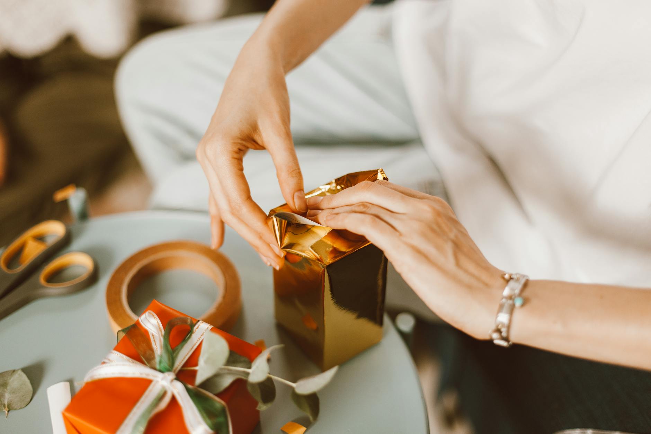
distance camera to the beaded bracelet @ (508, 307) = 39.3 cm
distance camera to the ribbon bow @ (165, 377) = 38.8 cm
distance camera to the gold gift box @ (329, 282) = 40.9 cm
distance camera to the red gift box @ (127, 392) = 38.8 cm
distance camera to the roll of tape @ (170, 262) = 53.9 cm
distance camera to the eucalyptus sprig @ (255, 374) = 38.4 cm
